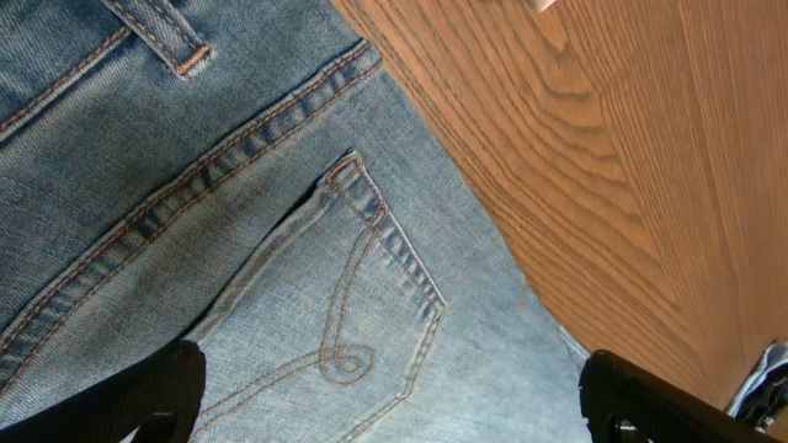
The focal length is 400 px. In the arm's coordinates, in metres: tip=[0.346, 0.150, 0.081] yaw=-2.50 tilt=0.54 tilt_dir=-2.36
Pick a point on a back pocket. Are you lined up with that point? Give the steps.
Back pocket: pixel (313, 332)
Spot straight below the gripper: (281, 231)
Offset right in the image: about 0.010 m
Offset up in the image: about -0.056 m
Image right, in the arm's axes = (cos(yaw), sin(yaw)) = (cos(-2.50), sin(-2.50)) = (-0.801, -0.598)
Image up, in the arm's axes = (-sin(yaw), cos(yaw)) = (0.598, -0.801)
Move = offset right * image right + offset up * image up = 0.010 * (-0.801, -0.598) + (-0.056) * (0.598, -0.801) = (-0.041, 0.039) m
Goal = tip + move = (0.346, 0.150) + (-0.041, 0.039) = (0.305, 0.189) m
Distance to move = sqrt((-0.041)^2 + 0.039^2) = 0.057 m
Lined up (within 0.02 m)? 0.057 >= 0.02, so no
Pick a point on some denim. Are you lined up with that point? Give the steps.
Denim: pixel (241, 213)
Spot straight below the gripper: (281, 231)
Offset right in the image: about -0.015 m
Offset up in the image: about 0.011 m
Image right, in the arm's axes = (cos(yaw), sin(yaw)) = (cos(-2.50), sin(-2.50)) = (-0.801, -0.598)
Image up, in the arm's axes = (-sin(yaw), cos(yaw)) = (0.598, -0.801)
Move = offset right * image right + offset up * image up = -0.015 * (-0.801, -0.598) + 0.011 * (0.598, -0.801) = (0.019, 0.000) m
Goal = tip + move = (0.346, 0.150) + (0.019, 0.000) = (0.365, 0.150) m
Distance to move = sqrt(0.019^2 + 0.000^2) = 0.019 m
Lined up (within 0.02 m)? 0.019 < 0.02, so yes
